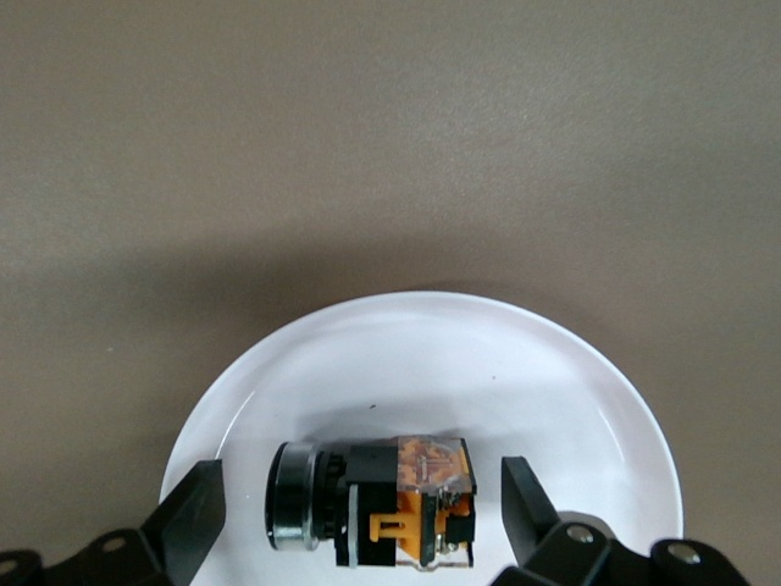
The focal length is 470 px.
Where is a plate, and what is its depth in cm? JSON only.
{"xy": [478, 369], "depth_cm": 17.0}
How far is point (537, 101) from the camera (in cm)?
16.0
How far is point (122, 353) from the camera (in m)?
0.175
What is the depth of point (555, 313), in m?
0.173
